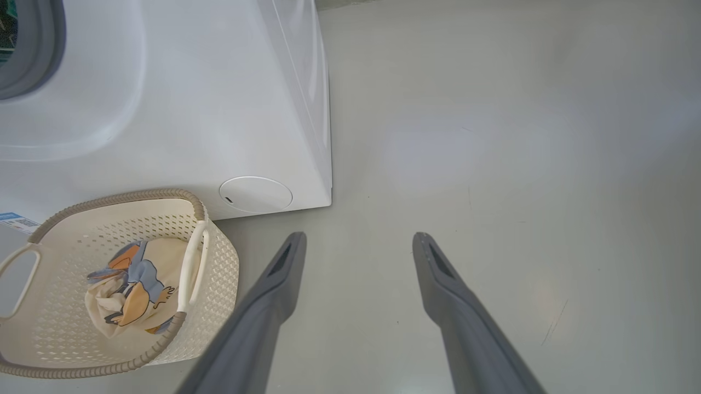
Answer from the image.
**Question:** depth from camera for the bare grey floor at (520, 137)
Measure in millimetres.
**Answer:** 489 mm

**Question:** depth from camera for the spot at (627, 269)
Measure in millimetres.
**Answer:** 342 mm

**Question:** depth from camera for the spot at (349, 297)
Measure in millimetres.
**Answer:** 382 mm

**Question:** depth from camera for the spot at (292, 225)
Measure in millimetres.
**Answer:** 461 mm

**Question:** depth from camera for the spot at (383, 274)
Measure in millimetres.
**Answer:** 393 mm

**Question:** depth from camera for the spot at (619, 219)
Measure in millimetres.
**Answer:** 381 mm

